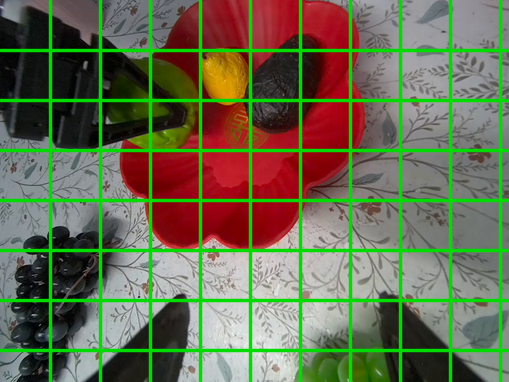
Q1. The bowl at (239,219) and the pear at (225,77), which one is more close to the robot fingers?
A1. bowl

